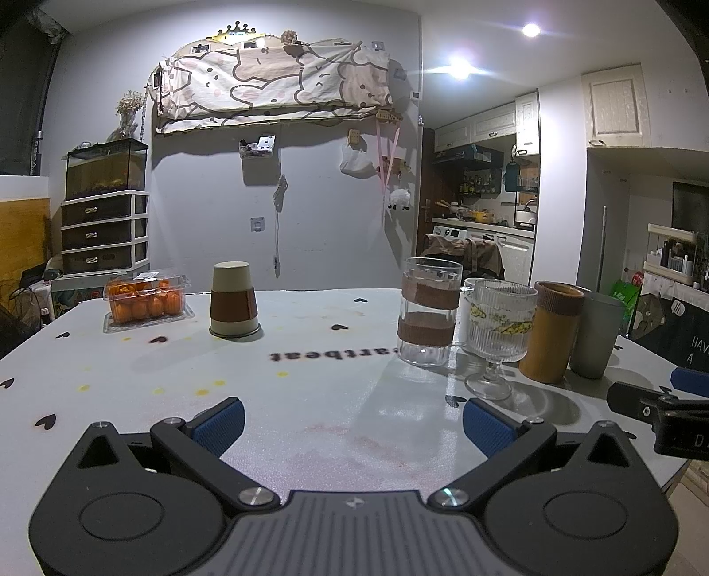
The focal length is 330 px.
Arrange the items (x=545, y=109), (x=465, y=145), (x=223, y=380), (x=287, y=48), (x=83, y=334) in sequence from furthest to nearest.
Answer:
(x=465, y=145)
(x=545, y=109)
(x=287, y=48)
(x=83, y=334)
(x=223, y=380)

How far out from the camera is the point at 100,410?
26.2 cm

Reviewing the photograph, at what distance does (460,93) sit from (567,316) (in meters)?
2.570

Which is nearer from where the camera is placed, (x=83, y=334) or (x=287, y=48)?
(x=83, y=334)

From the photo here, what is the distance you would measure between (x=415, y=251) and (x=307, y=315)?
96.3cm

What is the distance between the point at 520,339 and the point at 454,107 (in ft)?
9.697

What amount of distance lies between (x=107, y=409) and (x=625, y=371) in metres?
0.711

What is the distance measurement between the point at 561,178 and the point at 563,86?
64.5 centimetres

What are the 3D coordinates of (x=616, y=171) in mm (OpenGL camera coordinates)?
(1659, 962, -1428)

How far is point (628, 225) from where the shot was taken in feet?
5.205

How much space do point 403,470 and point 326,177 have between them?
4.027 ft

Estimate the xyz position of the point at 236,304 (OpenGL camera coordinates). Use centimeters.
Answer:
(-17.3, 2.8, -47.0)

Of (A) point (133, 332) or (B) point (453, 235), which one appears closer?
(A) point (133, 332)

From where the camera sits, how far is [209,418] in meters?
0.109

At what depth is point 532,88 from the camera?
5.297 feet

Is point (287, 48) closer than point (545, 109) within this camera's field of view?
Yes

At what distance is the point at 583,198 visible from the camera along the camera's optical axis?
57.74 inches

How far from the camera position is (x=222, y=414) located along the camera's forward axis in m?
0.115

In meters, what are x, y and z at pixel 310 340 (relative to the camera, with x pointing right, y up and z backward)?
(-0.063, -0.025, -0.487)

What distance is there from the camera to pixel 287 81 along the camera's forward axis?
1032mm

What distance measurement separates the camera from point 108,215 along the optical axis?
88.1 cm

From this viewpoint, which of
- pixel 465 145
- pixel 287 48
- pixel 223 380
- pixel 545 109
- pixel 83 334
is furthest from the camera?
pixel 465 145

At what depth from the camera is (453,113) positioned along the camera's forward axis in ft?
8.405
